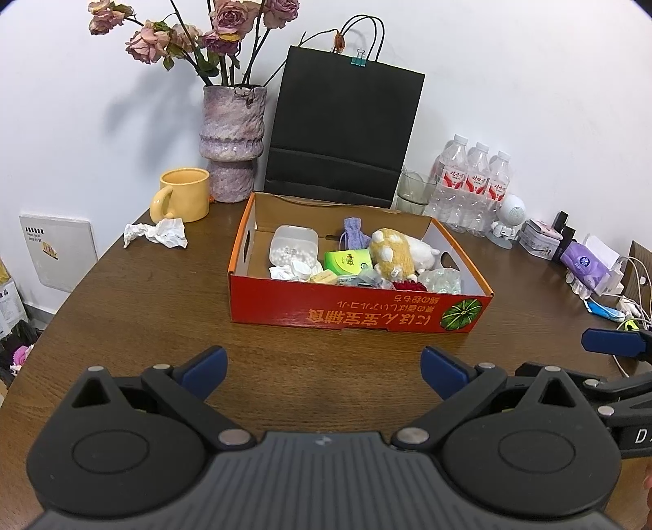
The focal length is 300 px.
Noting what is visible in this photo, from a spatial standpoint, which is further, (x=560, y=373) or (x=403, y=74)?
(x=403, y=74)

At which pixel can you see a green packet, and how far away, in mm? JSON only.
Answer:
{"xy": [346, 261], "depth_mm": 429}

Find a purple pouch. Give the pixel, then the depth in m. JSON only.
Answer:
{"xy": [353, 232], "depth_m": 0.490}

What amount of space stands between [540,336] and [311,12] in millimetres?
760

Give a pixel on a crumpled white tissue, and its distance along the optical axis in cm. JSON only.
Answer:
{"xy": [157, 232], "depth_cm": 44.3}

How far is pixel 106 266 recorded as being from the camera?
1.227ft

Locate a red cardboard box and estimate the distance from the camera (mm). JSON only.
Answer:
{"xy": [359, 312], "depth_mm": 345}

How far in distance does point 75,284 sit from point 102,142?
0.580 m

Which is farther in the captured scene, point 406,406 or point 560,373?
point 406,406

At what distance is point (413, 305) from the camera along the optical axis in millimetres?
347

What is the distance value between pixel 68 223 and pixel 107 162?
0.949 ft

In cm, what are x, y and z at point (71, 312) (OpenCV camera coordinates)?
(-32.9, 5.0, 29.2)

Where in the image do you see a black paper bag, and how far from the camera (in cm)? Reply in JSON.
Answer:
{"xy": [342, 135], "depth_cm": 51.9}

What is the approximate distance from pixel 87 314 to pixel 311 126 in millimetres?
474

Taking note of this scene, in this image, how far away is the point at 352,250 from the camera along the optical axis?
1.553 feet

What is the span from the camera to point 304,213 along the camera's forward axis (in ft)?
1.674

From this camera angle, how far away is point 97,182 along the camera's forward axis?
0.658 metres

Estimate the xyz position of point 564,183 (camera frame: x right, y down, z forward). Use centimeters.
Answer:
(69.3, -26.1, 65.0)

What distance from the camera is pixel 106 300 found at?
32.5 centimetres

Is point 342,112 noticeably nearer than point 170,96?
Yes

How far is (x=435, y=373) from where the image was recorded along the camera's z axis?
119 mm

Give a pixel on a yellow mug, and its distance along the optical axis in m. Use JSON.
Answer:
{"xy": [181, 200], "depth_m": 0.480}

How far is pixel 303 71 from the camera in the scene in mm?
454
